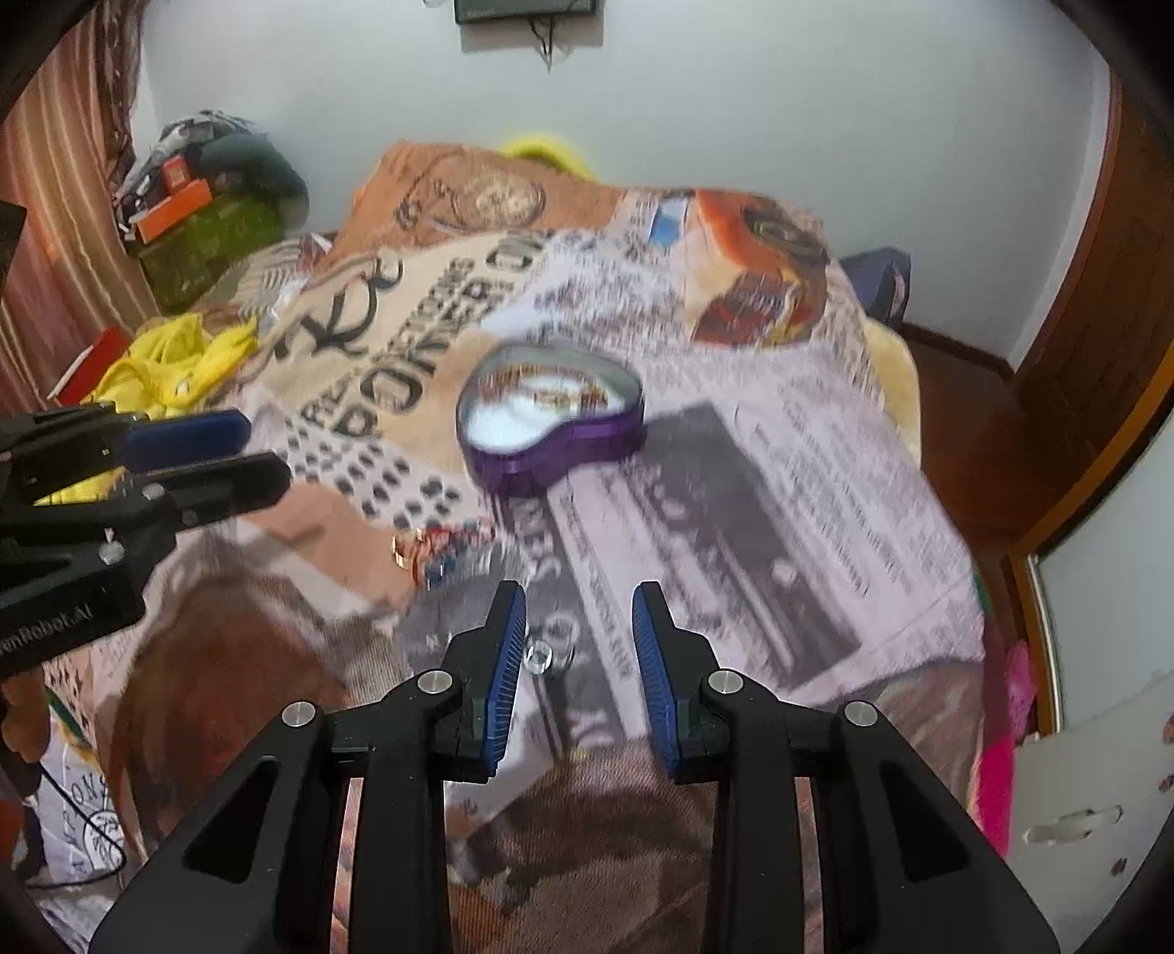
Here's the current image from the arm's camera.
### Kindly provide the distance between the purple heart-shaped tin located at (519, 445) and the bedspread located at (784, 518). In inches, please. Leave out the unit.
5.3

### For a two-finger grasp, how wide is the purple heart-shaped tin in inches? Leave out the unit.
3.8

### 2 in of clearance, enough for the purple heart-shaped box? (yes/no)
No.

